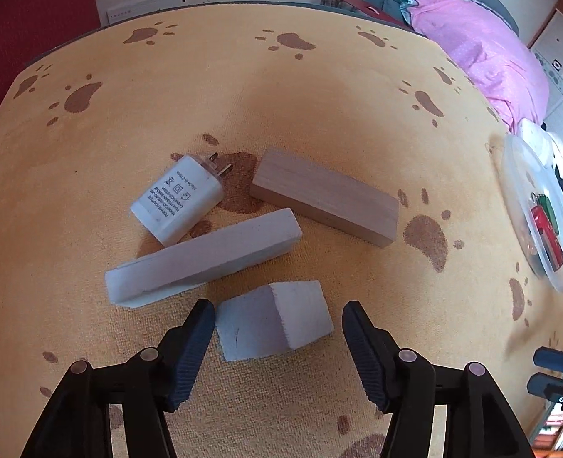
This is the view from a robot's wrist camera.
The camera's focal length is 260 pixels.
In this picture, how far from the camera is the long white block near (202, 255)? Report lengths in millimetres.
102 millimetres
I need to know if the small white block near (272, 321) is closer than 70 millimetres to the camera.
no
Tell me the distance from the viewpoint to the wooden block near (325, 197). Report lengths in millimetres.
141 millimetres
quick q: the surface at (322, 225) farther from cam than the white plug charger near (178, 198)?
yes
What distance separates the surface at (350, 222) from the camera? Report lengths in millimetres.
140 millimetres
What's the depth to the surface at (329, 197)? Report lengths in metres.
0.14 metres
